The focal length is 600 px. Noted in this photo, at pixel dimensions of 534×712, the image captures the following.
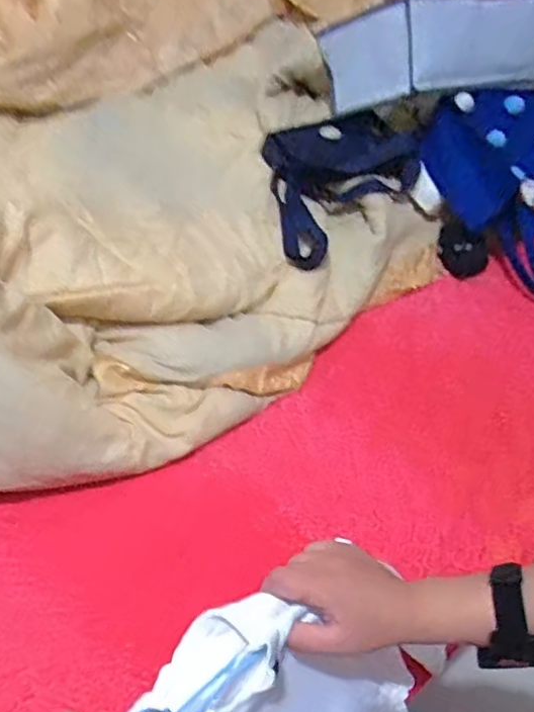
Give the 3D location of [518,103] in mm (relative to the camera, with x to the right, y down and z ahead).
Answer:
(409, -381, 1121)

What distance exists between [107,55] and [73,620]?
104.8 cm

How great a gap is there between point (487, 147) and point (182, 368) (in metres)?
0.64

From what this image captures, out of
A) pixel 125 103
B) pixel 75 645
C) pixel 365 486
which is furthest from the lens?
pixel 125 103

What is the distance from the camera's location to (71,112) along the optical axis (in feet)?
3.97

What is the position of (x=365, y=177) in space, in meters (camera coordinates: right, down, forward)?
(0.161, -0.268, 1.095)

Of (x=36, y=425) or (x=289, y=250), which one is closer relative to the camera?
(x=36, y=425)

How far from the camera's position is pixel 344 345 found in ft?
3.12

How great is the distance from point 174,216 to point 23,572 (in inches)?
22.60

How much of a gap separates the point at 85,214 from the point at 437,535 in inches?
25.40

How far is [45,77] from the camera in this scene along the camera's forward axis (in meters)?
1.21

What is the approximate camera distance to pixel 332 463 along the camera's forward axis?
82.4 cm

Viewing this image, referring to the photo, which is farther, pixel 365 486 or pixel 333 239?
pixel 333 239

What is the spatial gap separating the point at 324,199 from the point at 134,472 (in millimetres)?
548

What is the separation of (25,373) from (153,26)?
86.3 centimetres

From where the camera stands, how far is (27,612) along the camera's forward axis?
665 mm

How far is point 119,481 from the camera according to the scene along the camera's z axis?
79.2 centimetres

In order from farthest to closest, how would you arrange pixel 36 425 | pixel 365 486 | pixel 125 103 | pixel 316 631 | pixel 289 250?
pixel 125 103 → pixel 289 250 → pixel 365 486 → pixel 36 425 → pixel 316 631

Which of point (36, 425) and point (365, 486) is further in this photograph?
point (365, 486)

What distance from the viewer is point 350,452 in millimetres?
842

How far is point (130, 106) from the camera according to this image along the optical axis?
1.25 m

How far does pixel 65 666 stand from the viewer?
63.5cm

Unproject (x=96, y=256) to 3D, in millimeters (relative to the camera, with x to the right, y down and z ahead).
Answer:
(-231, -117, 859)
